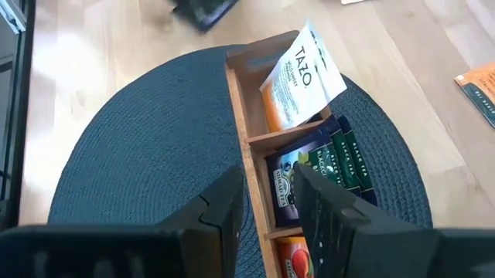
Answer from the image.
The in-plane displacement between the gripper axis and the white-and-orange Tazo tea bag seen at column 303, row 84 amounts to 3.4 cm to the right and 2.7 cm up.
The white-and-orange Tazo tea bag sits 19.5 cm from the camera.
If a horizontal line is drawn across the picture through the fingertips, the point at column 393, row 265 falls below it.
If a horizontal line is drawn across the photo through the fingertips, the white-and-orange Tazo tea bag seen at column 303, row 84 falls above it.
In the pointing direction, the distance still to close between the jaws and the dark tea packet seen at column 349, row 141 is 6.4 cm.
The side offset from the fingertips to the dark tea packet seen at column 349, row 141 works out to 6.0 cm to the right.
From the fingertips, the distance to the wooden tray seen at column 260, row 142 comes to 10.1 cm.
